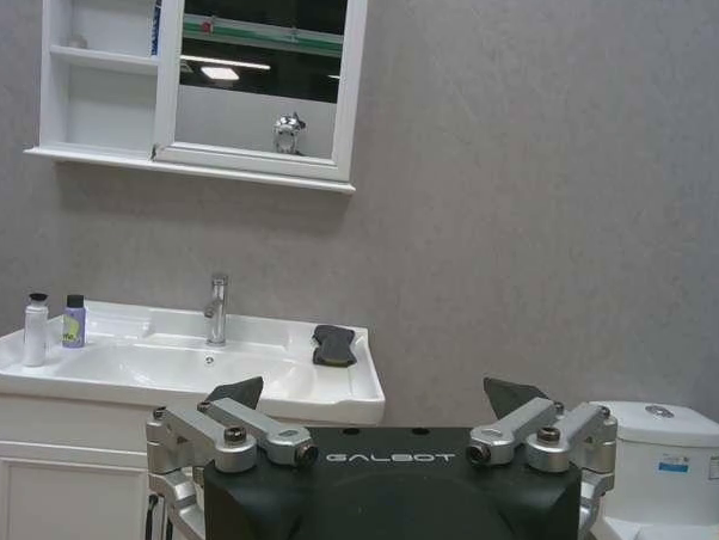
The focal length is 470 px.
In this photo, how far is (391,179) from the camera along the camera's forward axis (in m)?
1.280

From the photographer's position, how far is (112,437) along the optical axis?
838 millimetres

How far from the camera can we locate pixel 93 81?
1.191 metres

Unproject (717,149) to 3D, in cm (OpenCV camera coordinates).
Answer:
(101.8, -34.2, 133.8)

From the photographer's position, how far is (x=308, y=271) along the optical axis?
1.292 meters

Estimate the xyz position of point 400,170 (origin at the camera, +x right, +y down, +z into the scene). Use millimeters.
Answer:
(111, -273, 1279)

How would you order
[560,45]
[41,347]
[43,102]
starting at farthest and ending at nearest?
[560,45], [43,102], [41,347]

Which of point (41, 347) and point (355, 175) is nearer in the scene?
point (41, 347)

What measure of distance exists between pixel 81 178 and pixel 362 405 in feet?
3.138

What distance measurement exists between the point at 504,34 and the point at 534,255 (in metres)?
0.606

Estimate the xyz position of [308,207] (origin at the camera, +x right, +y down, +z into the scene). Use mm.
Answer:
(-140, -171, 1271)

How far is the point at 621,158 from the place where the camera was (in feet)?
4.335

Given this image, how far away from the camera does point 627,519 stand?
122.1 cm

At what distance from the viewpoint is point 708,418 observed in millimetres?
1420

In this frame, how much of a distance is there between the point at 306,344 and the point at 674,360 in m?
1.101

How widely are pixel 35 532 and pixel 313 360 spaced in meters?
0.651

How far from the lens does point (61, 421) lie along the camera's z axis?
0.827 m

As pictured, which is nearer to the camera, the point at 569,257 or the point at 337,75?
the point at 337,75

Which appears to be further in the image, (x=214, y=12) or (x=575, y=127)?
(x=575, y=127)

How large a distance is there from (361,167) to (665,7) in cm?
93.9

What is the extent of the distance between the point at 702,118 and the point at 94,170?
1681 millimetres

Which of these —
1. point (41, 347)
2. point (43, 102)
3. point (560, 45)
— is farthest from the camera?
point (560, 45)

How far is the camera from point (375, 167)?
4.178 feet
